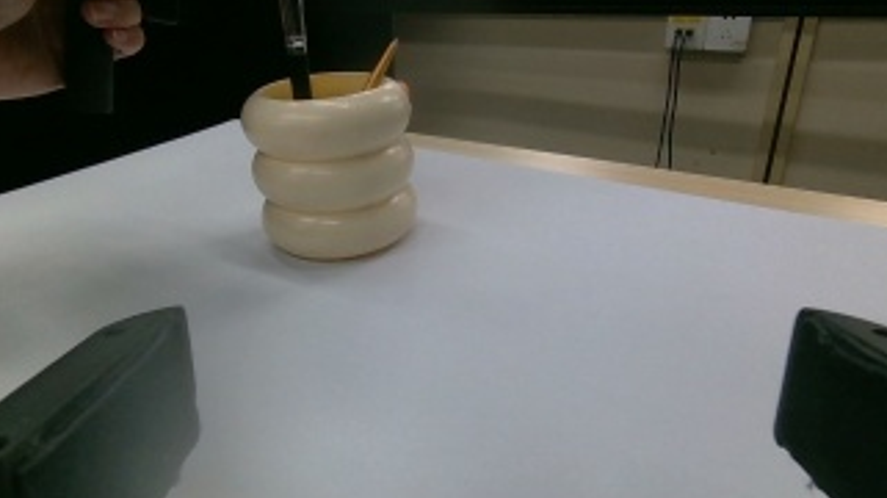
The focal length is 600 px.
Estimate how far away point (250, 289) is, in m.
0.352
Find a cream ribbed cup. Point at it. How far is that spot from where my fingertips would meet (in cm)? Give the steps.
Where the fingertips would meet: pixel (478, 322), depth ≈ 11.2 cm
Cream ribbed cup: pixel (335, 156), depth ≈ 34.0 cm
Forward = object depth - fingertip depth = 34.0 - 11.2 = 22.8 cm
Right of the fingertips ≈ -6.3 cm
Down from the fingertips ≈ -8.0 cm
Straight-line distance = √(forward² + right² + down²) = √(22.8² + (-6.3)² + (-8.0)²) = 25.0 cm
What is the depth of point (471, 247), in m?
0.382
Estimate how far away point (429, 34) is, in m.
1.720
